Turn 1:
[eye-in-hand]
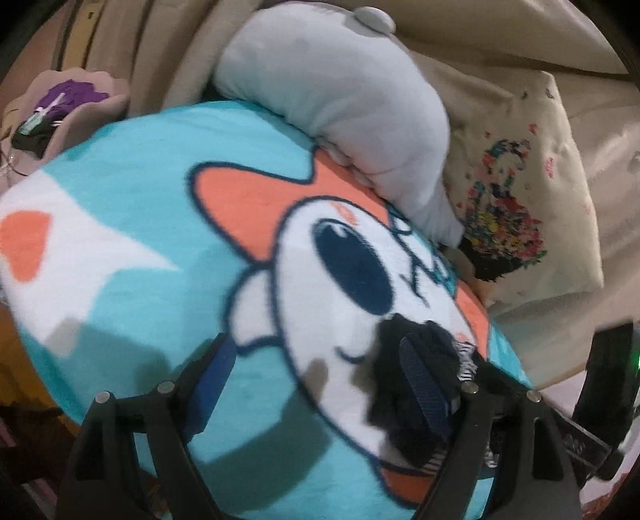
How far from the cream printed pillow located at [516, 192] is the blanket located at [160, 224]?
38.5 cm
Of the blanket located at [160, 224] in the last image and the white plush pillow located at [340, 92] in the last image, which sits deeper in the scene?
The white plush pillow
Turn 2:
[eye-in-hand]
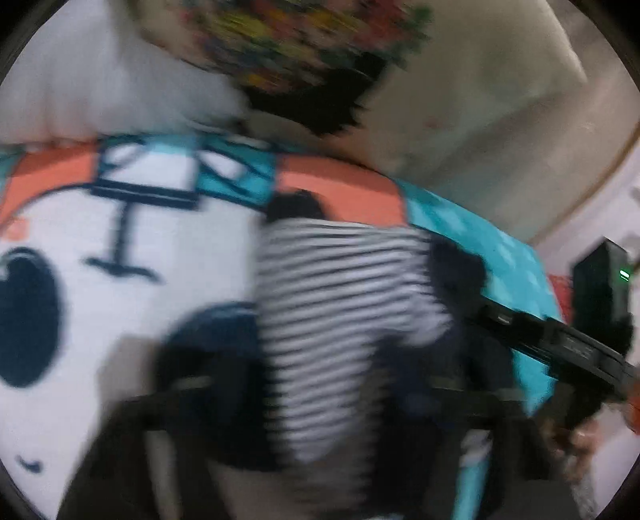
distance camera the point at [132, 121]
12.8 cm
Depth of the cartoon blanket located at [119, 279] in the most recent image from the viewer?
10.5 cm
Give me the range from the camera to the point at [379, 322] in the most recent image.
11.6 cm
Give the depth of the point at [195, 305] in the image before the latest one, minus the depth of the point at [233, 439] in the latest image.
5.0 cm
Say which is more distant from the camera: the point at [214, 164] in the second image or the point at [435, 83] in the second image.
The point at [214, 164] in the second image
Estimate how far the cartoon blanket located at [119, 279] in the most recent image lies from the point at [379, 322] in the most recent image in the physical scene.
14.3 cm
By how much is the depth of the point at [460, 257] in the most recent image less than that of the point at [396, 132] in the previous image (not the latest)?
10.1 cm
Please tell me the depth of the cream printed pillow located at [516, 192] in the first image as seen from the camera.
23.5 cm
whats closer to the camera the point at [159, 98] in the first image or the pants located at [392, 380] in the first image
The pants located at [392, 380] in the first image
